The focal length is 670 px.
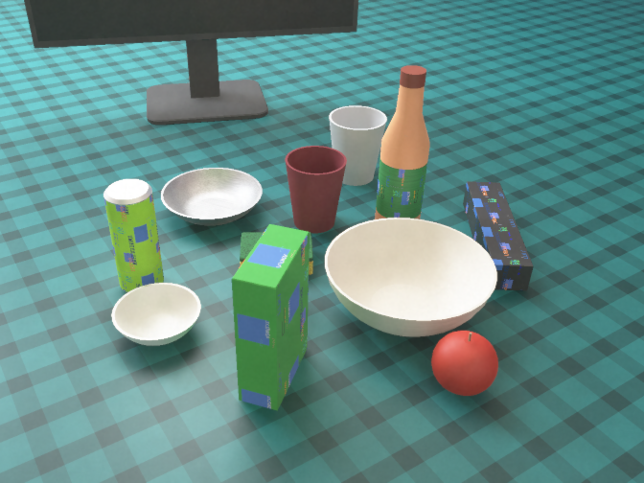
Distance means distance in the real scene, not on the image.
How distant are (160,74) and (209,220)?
0.623 metres

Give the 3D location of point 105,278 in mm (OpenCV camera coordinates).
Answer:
(-267, 46, 825)

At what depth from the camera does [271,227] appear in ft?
2.133

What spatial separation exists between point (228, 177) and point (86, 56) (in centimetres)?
68.3

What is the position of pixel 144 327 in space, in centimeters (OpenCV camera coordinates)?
(-19.9, 9.6, 74.9)

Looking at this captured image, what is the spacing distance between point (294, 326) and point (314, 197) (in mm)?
259

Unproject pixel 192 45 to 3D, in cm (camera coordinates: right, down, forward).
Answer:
(-23.4, -35.3, 120.8)

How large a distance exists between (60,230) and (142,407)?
355 millimetres

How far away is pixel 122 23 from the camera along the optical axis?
1151mm

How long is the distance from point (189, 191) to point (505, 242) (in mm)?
448

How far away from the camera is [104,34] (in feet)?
3.790

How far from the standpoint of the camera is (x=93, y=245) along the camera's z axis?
0.881m

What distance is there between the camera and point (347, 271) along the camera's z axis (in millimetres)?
809

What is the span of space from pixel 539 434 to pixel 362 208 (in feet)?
1.400

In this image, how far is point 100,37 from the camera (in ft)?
3.793

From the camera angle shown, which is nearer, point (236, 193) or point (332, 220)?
point (332, 220)

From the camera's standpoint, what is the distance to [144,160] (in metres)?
1.078

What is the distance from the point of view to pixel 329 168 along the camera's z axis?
927mm

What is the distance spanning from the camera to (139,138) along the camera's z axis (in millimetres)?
1143
